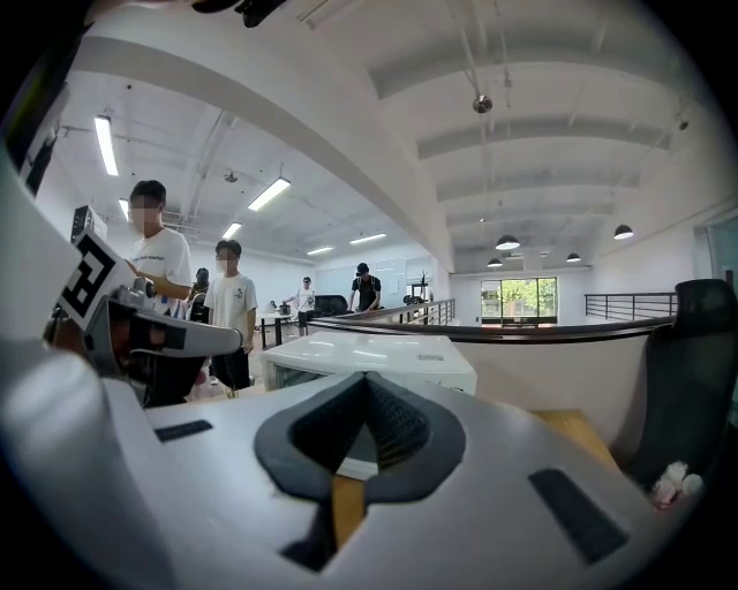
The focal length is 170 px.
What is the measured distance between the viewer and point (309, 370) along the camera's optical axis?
0.30m

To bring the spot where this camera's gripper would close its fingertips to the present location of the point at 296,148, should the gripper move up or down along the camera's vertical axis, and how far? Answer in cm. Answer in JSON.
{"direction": "up", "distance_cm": 99.2}

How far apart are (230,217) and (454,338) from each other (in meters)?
5.62

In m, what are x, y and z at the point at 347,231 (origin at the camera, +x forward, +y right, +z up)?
(5.170, -0.636, 1.744)

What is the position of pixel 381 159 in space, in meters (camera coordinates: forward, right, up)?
(1.526, 0.130, 1.301)

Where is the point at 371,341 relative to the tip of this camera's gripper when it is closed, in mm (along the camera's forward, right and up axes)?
(316, 16, -83)

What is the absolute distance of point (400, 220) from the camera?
2.17m

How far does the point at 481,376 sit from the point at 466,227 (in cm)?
486.1

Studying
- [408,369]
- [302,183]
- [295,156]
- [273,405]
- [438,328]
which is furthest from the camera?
[302,183]

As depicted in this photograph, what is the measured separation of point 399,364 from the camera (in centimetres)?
28.0

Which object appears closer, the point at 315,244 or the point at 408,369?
the point at 408,369

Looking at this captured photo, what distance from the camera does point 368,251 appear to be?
5467mm

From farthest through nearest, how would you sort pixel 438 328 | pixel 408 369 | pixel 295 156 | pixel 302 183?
pixel 302 183
pixel 295 156
pixel 438 328
pixel 408 369

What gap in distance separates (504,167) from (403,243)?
10.780 ft

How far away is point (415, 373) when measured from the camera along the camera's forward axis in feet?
0.82

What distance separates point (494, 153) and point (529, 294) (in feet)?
13.76

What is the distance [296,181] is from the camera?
9.923ft

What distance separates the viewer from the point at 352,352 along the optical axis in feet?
1.16

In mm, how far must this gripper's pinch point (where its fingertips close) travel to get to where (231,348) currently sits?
125

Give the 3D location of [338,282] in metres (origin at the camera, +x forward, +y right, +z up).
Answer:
(5.273, -0.920, 0.146)

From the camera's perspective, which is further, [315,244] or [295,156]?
[315,244]

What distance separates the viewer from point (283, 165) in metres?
2.54

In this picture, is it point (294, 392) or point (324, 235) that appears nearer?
point (294, 392)

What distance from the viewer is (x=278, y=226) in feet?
15.39

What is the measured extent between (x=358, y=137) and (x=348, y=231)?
13.200 ft

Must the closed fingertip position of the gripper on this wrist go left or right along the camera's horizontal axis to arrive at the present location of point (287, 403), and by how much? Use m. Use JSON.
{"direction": "left", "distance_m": 0.029}

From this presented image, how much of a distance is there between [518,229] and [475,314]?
287.8 cm
